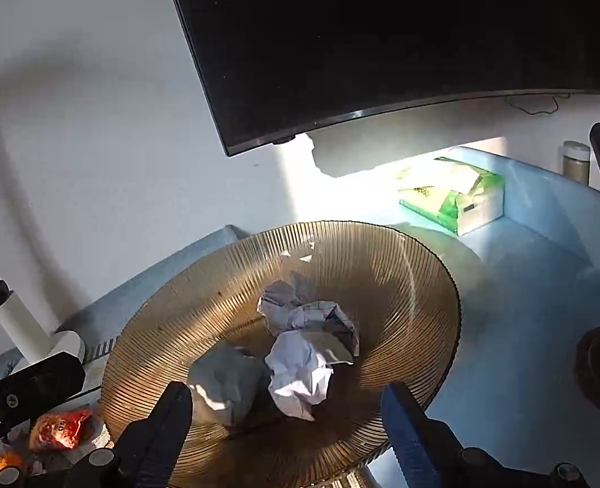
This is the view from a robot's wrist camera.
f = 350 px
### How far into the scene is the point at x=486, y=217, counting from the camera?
41.1 centimeters.

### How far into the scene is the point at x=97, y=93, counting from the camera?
35.4 centimeters.

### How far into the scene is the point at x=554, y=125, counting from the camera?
61.9 centimeters.

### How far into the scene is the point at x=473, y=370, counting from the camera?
23.3 centimeters.

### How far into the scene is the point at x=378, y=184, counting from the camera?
53.5 centimeters.

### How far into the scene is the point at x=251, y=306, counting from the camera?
35.3 centimeters.

